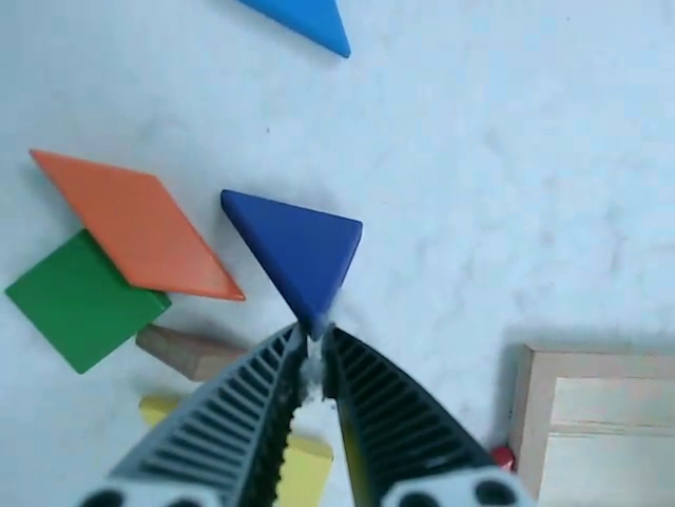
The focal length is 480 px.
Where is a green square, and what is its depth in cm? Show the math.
Position in the image: (81, 301)
Endpoints: (50, 255), (126, 340)
Apparent size = sqrt((126 - 50)^2 + (340 - 255)^2) = 114 px
Real size: about 3.4 cm
Distance from the camera = focal length * real size / apparent size = 480 * 3.4 / 114 = 14.3 cm
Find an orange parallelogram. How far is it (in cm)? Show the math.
Position in the image: (135, 224)
Endpoints: (103, 251), (172, 197)
Apparent size = sqrt((172 - 103)^2 + (251 - 197)^2) = 88 px
Real size: about 2.5 cm
Distance from the camera = focal length * real size / apparent size = 480 * 2.5 / 88 = 13.6 cm
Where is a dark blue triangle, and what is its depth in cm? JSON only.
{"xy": [299, 247], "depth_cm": 13.9}
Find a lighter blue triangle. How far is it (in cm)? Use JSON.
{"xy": [301, 16], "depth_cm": 14.0}
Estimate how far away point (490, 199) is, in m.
0.16
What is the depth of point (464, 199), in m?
0.16
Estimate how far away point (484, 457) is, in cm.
8.3
